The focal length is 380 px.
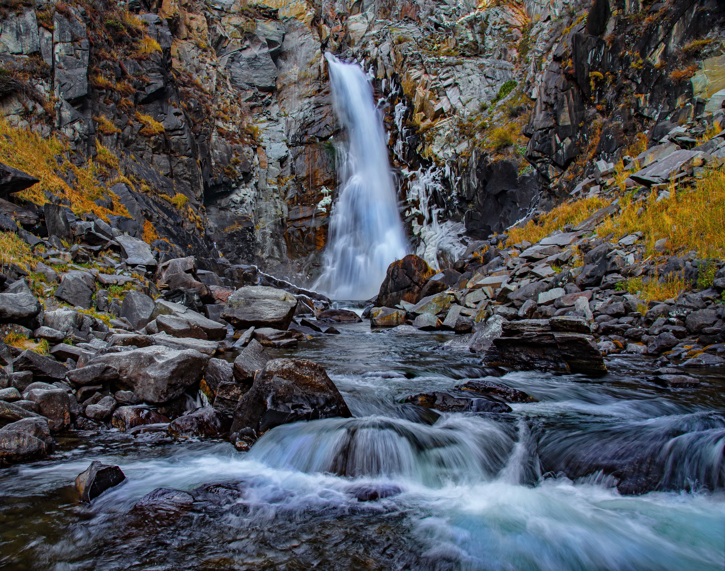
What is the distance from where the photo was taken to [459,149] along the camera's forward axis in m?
22.8

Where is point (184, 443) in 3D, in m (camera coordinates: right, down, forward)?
(-1.94, 1.72, 4.11)

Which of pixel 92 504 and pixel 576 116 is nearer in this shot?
pixel 92 504

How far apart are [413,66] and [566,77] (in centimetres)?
1531

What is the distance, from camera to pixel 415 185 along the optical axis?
26281mm

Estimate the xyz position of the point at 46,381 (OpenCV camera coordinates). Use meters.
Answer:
(-3.85, 1.17, 4.59)

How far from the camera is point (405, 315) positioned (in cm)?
1416

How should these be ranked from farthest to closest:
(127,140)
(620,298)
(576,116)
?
(127,140) → (576,116) → (620,298)

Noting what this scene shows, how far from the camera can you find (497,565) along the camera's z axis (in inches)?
92.9

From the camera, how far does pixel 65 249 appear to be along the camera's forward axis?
955 centimetres

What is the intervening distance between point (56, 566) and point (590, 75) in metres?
19.1

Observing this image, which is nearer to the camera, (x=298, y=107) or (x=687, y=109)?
(x=687, y=109)

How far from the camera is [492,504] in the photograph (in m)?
3.07

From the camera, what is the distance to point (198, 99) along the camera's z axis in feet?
90.2

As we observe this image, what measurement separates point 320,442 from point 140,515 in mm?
1610

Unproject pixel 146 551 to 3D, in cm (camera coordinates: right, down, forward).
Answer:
(-135, 166, 236)

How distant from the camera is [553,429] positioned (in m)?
4.11

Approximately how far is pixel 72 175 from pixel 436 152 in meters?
19.3

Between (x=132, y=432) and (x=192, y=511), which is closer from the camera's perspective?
(x=192, y=511)

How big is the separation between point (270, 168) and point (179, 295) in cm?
2293

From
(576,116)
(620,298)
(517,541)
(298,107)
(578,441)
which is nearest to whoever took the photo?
(517,541)

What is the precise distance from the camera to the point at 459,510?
9.85ft

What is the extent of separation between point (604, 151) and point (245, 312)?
13.7 metres
